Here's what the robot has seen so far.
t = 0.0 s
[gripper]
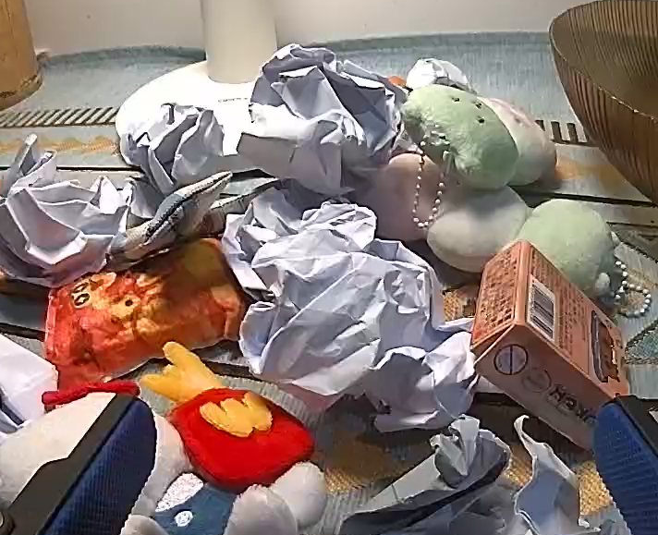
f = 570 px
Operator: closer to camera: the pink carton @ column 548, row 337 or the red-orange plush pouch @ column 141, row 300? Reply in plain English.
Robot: the pink carton
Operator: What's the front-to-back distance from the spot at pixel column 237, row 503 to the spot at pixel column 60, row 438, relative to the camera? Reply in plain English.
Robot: Roughly 0.021 meters.
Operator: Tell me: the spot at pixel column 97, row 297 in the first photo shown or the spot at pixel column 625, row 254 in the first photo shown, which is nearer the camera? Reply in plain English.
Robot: The spot at pixel column 97, row 297 in the first photo shown, it seems.
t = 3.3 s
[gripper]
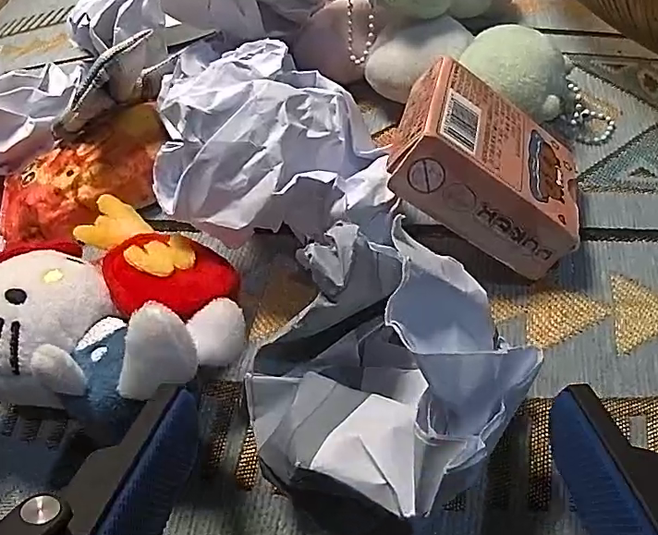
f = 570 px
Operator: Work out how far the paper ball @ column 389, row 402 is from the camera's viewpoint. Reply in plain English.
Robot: 0.110 meters from the camera.
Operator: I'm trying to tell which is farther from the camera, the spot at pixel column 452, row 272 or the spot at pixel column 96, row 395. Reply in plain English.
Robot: It would be the spot at pixel column 96, row 395.
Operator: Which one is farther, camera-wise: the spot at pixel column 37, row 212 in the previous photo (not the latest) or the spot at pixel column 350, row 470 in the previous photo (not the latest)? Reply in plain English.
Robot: The spot at pixel column 37, row 212 in the previous photo (not the latest), by depth.
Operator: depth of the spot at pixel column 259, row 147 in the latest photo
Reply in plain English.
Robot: It's roughly 0.146 meters from the lens.
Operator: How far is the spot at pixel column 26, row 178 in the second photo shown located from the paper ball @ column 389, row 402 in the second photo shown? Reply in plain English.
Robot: Roughly 0.172 meters.
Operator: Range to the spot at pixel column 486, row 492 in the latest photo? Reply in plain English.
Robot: Somewhere near 0.127 meters.
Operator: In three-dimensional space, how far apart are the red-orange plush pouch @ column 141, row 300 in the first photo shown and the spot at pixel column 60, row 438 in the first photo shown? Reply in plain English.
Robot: Around 0.075 meters.
